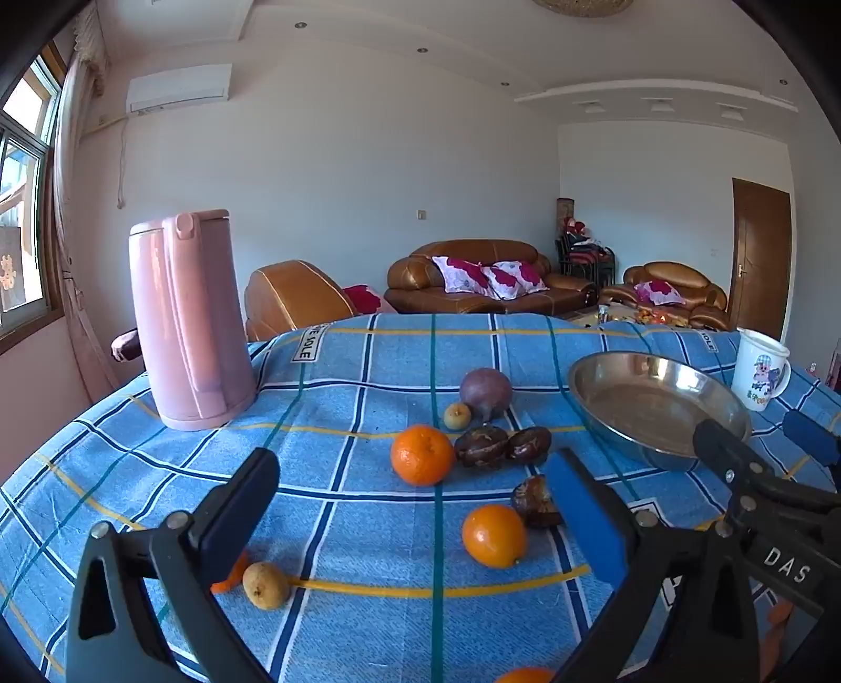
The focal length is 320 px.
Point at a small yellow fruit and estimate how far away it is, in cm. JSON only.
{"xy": [264, 582], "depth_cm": 12.9}
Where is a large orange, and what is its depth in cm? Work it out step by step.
Location: (421, 451)
Opposite edges: (400, 433), (444, 477)
Apparent size = √((444 - 400)² + (477 - 433)²) = 62 px
Physical size ≈ 4.6 cm
Distance = focal length × physical size / apparent size = 320 × 4.6 / 62 = 23.7 cm
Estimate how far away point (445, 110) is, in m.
2.547
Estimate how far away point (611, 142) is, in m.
2.980
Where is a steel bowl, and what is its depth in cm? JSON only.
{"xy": [646, 404], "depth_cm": 30.6}
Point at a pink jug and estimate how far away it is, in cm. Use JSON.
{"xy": [191, 333], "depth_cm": 21.8}
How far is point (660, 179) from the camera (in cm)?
263.9
